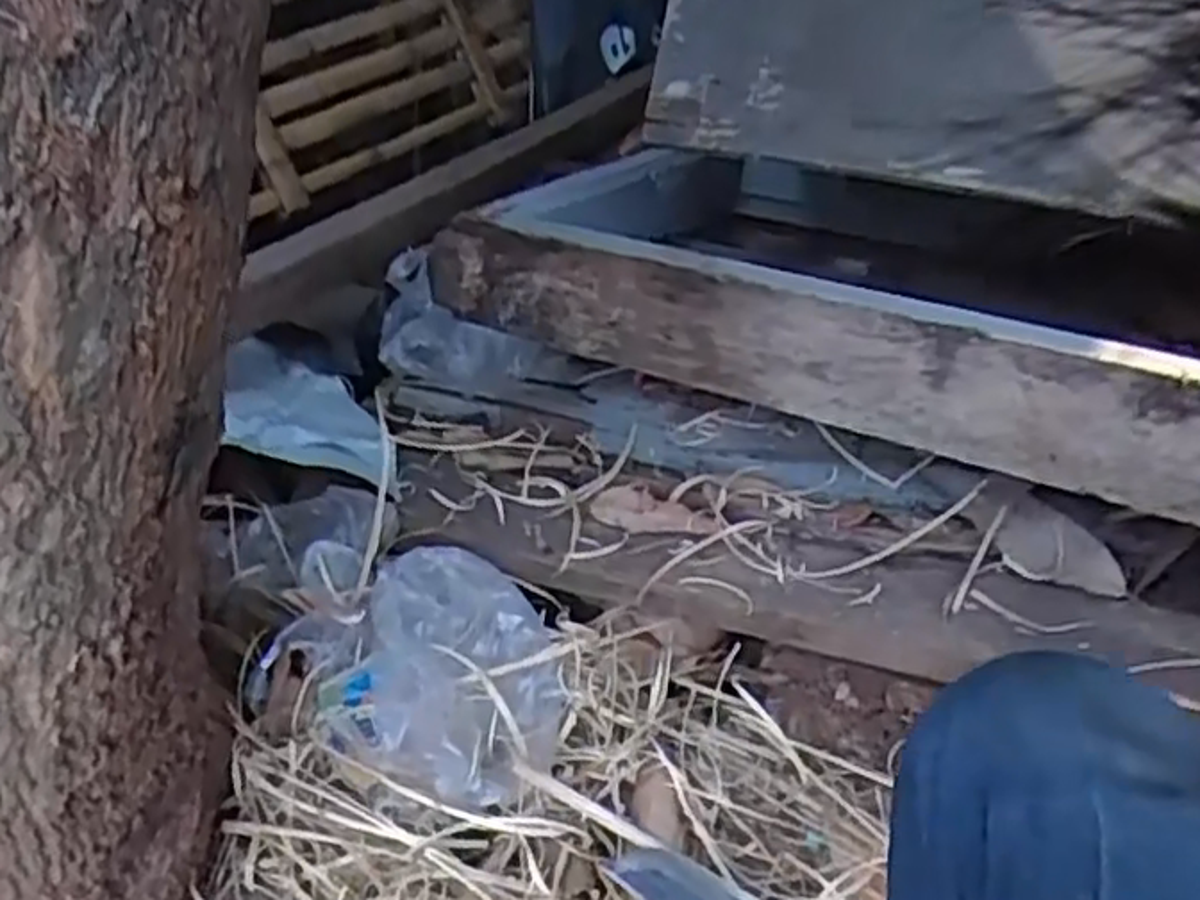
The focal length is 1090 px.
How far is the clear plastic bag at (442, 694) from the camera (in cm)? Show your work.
Endpoints: (343, 629), (558, 734)
Actual size: about 19.6 cm
Apparent size = sqrt((558 - 343)^2 + (734 - 629)^2) = 239 px
Depth = focal length * actual size / apparent size = 1090 * 19.6 / 239 = 89.4 cm
